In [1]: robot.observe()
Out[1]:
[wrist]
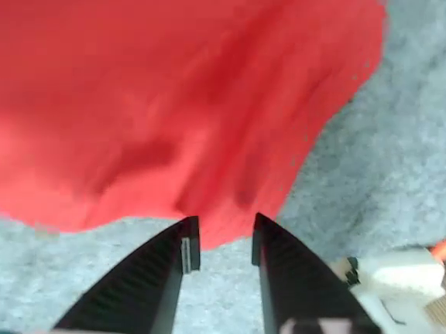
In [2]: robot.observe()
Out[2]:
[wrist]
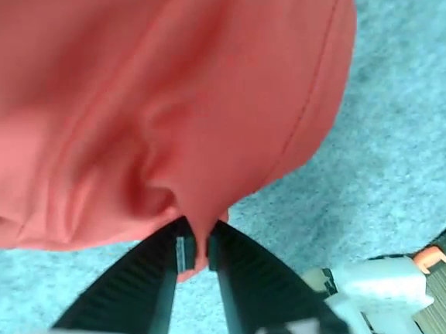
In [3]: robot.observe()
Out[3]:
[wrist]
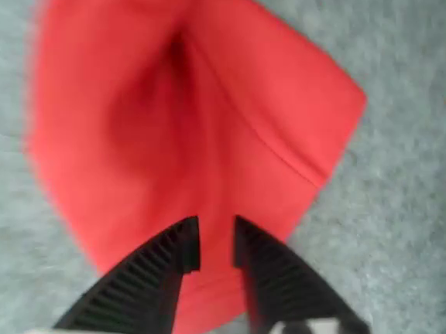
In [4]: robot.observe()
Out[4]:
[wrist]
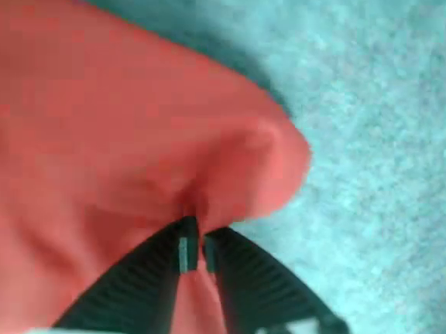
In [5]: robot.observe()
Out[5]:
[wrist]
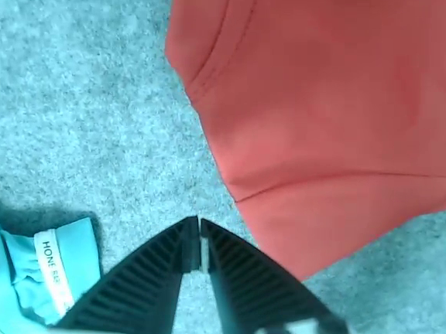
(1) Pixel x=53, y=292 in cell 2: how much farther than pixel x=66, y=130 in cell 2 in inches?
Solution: 2.4 inches.
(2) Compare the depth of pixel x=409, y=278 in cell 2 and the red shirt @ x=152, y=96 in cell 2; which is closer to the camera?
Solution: The red shirt @ x=152, y=96 in cell 2.
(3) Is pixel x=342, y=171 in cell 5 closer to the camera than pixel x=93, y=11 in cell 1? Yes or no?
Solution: No.
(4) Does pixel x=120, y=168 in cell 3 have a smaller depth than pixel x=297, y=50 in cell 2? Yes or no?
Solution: No.
